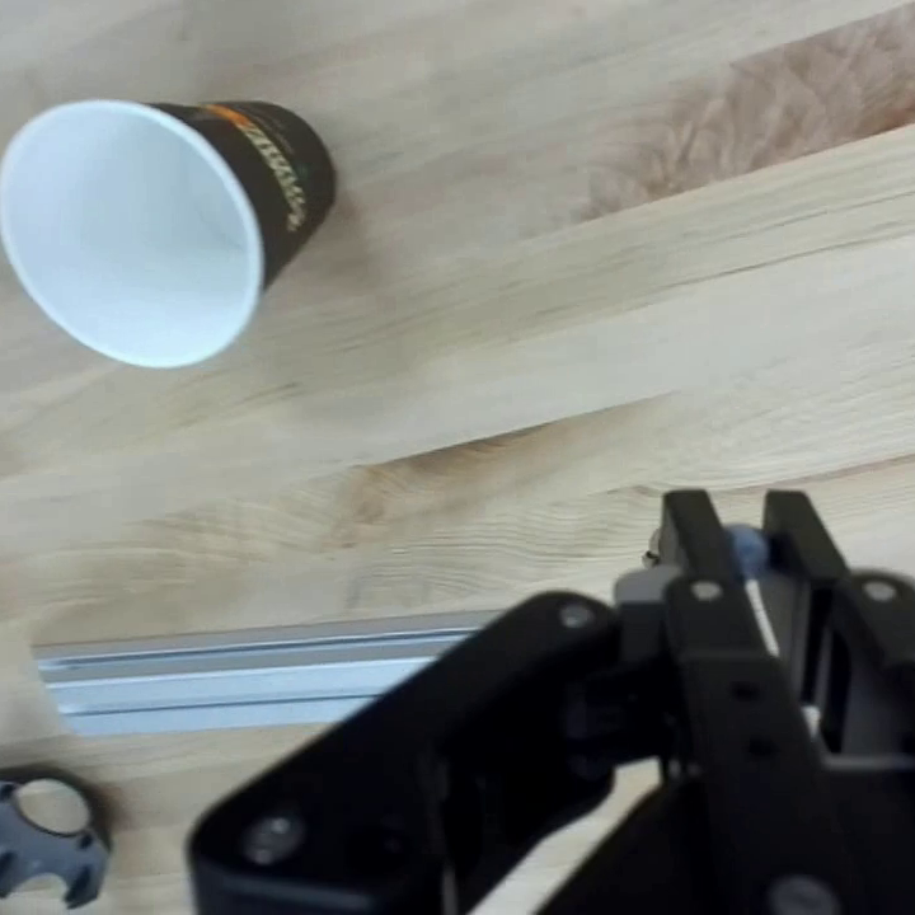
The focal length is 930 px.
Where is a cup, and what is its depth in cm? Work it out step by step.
Pixel: (163, 198)
Edges: (164, 366), (166, 105)
Span in pixels = sqrt((166 - 164)^2 + (366 - 105)^2) = 261 px
Physical span ≈ 8.3 cm
Depth = focal length * physical span / span in pixels = 930 * 8.3 / 261 = 29.6 cm
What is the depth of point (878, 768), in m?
0.10
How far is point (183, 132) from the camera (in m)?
0.29
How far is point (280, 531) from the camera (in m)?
0.48
